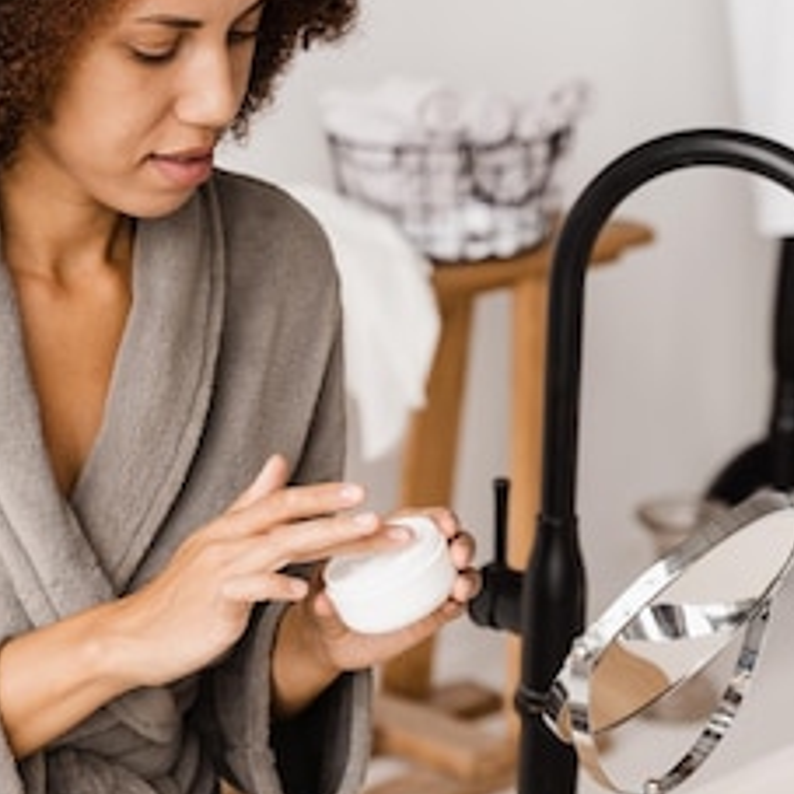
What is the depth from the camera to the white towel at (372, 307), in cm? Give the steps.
Opposite edges: (303, 183), (376, 463)
Physical size parallel to the image plane ≈ 29.6 cm
Size in the image = √((376 - 303)² + (463 - 183)²) = 289 px
Focal length ≈ 2820 px
Distance from the camera = focal length × physical size / size in the image = 2820 × 29.6 / 289 = 288.8 cm
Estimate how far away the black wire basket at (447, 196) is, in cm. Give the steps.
Opposite edges: (327, 150), (567, 149)
Physical size parallel to the image plane ≈ 25.2 cm
Size in the image = √((567 - 327)² + (150 - 149)²) = 240 px
Distance from the camera = focal length × physical size / size in the image = 2820 × 25.2 / 240 = 296.1 cm
